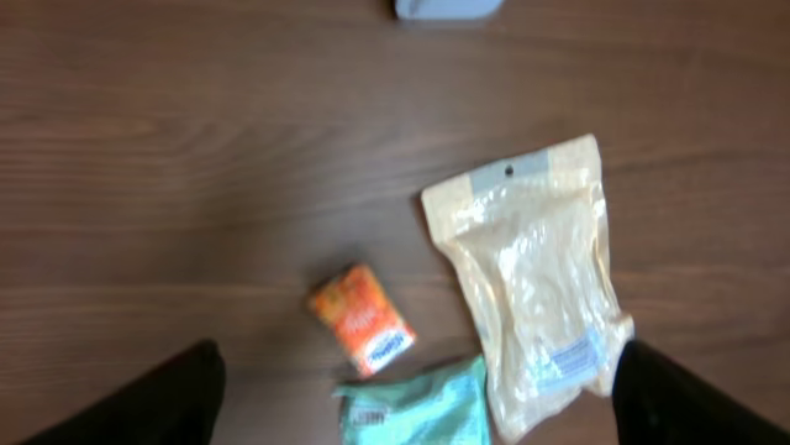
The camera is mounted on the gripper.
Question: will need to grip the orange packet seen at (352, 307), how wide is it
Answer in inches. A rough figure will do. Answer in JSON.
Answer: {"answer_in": 2}

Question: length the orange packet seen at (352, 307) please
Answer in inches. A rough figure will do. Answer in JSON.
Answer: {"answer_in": 3}

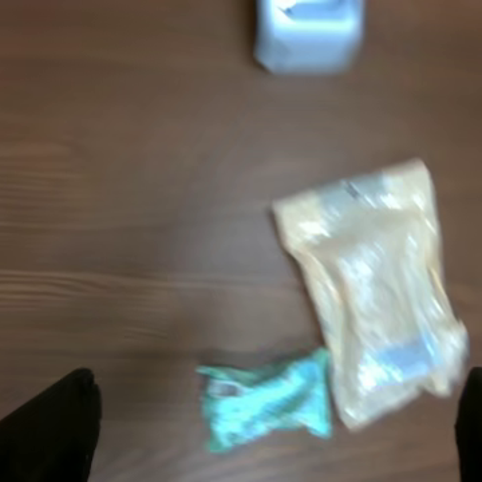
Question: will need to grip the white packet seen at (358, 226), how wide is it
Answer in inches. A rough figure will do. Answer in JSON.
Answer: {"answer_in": 5}

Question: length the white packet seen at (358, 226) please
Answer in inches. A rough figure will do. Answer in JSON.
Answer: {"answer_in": 9}

